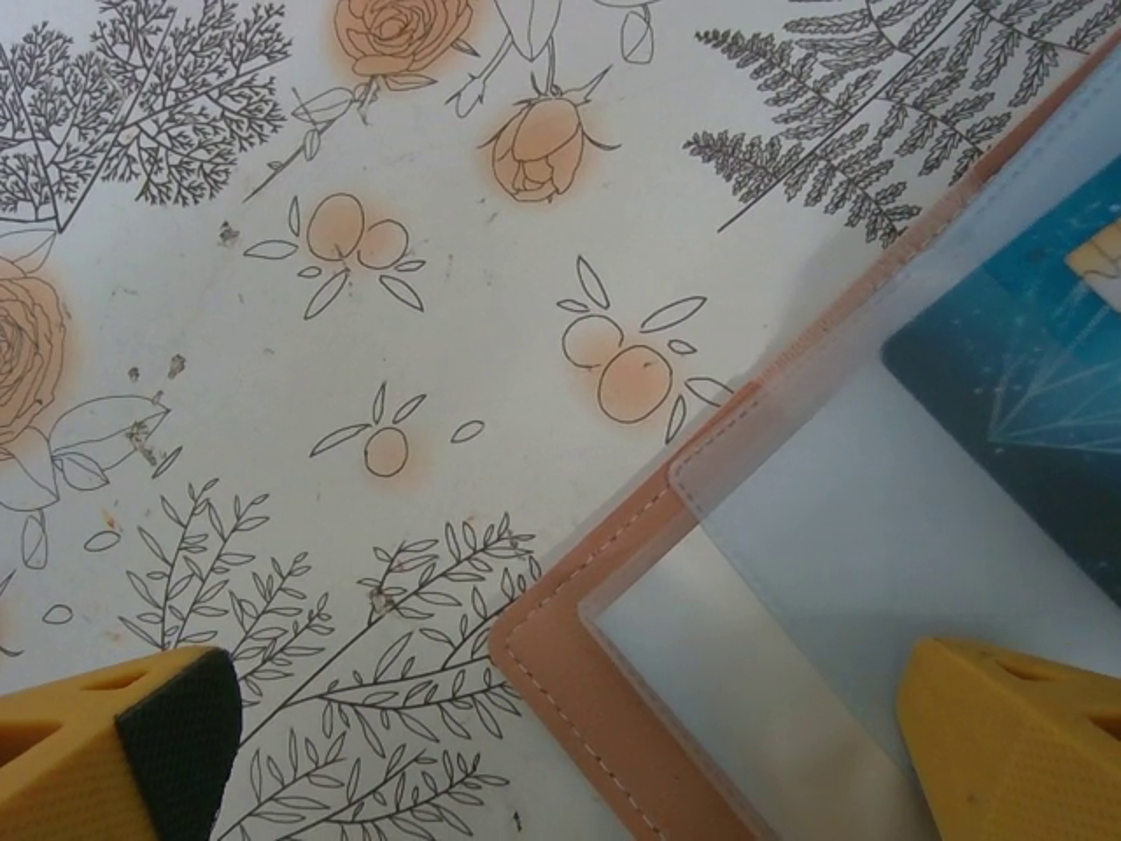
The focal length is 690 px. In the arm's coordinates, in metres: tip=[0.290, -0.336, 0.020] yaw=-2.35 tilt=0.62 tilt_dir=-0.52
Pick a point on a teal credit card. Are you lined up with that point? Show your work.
Teal credit card: at (1034, 351)
Where the gripper would land if lowered straight down: (582, 659)
Offset right in the image ≈ 0.065 m
Offset up in the image ≈ 0.043 m
Image right, in the arm's axes = (cos(yaw), sin(yaw)) = (cos(-2.35), sin(-2.35)) = (-0.703, -0.711)
Image up, in the arm's axes = (-sin(yaw), cos(yaw)) = (0.711, -0.703)
Move = offset right × image right + offset up × image up = 0.065 × (-0.703, -0.711) + 0.043 × (0.711, -0.703) = (-0.015, -0.076) m
Goal = tip + move = (0.290, -0.336) + (-0.015, -0.076) = (0.275, -0.412) m
Length of the move = √((-0.015)² + (-0.076)²) = 0.077 m
Lined up (within 0.02 m)? 0.077 ≥ 0.02, so no
